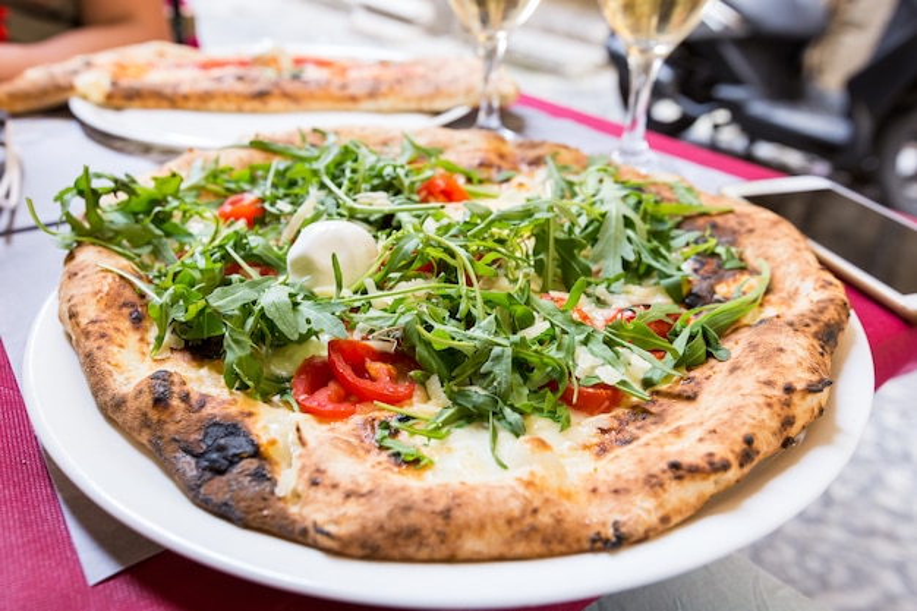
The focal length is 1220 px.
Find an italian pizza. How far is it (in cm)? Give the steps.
Location: (444, 339)
Opposite edges: (63, 309), (831, 368)
Span in pixels = sqrt((831 - 63)**2 + (368 - 309)**2) = 770 px
True span ~ 29.8 cm
Depth = focal length * true span / span in pixels = 1220 * 29.8 / 770 = 47.2 cm
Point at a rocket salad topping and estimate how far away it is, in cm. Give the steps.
Location: (419, 284)
Opposite edges: (50, 232), (753, 308)
Span in pixels = sqrt((753 - 50)**2 + (308 - 232)**2) = 707 px
True span ~ 29.5 cm
Depth = focal length * true span / span in pixels = 1220 * 29.5 / 707 = 50.9 cm
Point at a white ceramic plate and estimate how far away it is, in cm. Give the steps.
Location: (248, 123)
Opposite edges: (81, 120), (470, 109)
Span in pixels = sqrt((470 - 81)**2 + (120 - 109)**2) = 389 px
True span ~ 25.3 cm
Depth = focal length * true span / span in pixels = 1220 * 25.3 / 389 = 79.3 cm
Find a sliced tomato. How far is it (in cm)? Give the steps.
Location: (371, 371)
Opposite edges: (328, 352), (413, 390)
Span in pixels = sqrt((413 - 328)**2 + (390 - 352)**2) = 93 px
True span ~ 3.6 cm
Depth = focal length * true span / span in pixels = 1220 * 3.6 / 93 = 47.2 cm
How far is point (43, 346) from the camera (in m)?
0.467
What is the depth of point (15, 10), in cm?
99.2
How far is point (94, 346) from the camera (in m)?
0.456
